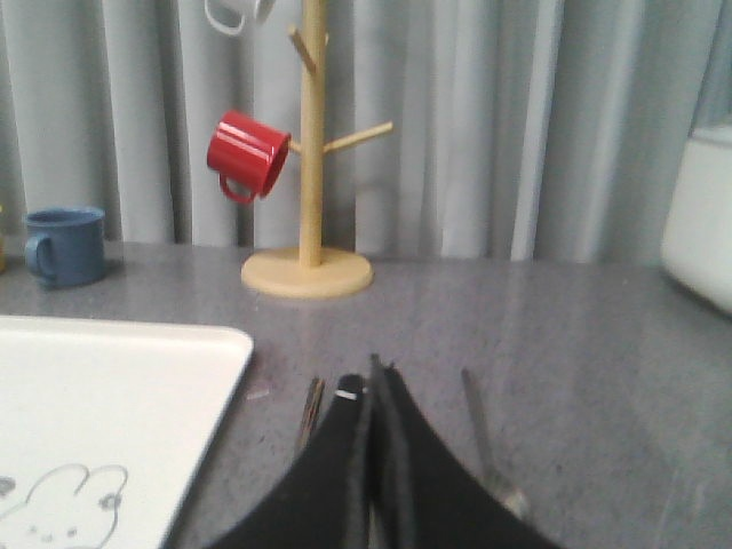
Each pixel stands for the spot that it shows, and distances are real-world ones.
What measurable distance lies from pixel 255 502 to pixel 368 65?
1.650 feet

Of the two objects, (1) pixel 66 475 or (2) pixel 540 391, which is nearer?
(1) pixel 66 475

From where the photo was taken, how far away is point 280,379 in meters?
0.419

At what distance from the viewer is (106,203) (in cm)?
74.9

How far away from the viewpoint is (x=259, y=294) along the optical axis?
582 millimetres

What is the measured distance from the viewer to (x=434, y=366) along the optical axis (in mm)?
447

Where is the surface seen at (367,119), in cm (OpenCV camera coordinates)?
(0.6, -16.9, 67.0)

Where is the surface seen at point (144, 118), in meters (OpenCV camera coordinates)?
(-0.267, -0.175, 0.696)

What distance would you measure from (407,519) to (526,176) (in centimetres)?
66.3

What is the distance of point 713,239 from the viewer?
21.79 inches

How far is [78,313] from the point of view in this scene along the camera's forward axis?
518 mm

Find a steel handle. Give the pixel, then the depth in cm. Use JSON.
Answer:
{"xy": [478, 428], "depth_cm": 36.7}

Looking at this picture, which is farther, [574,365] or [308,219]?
[308,219]

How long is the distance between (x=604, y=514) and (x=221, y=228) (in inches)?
22.31

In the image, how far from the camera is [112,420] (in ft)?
1.188

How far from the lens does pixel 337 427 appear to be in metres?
0.090

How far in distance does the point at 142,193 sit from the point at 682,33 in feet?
2.192

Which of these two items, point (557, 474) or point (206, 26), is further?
point (206, 26)
